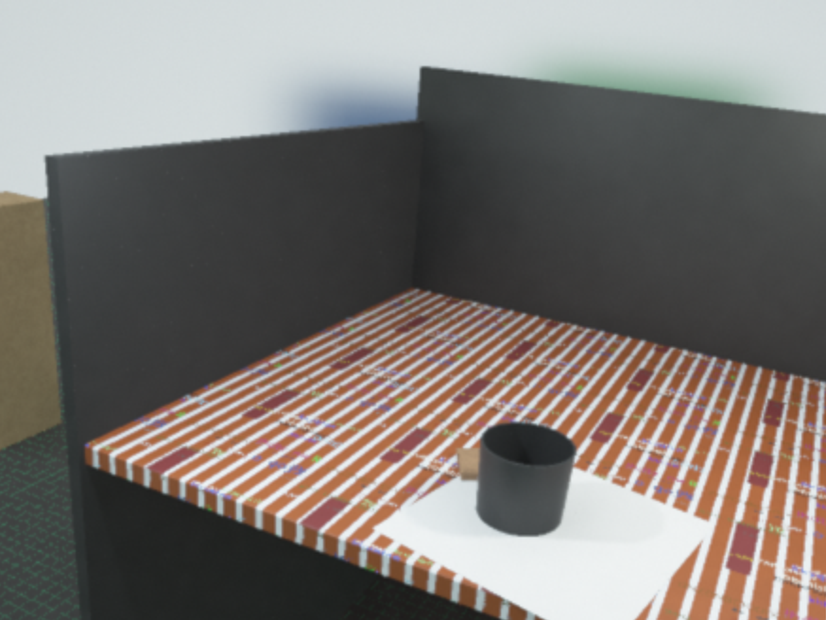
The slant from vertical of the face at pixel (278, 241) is 0 deg.
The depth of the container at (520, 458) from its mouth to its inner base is 87 mm.
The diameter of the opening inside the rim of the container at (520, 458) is 109 mm.
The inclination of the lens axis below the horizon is 18 deg.
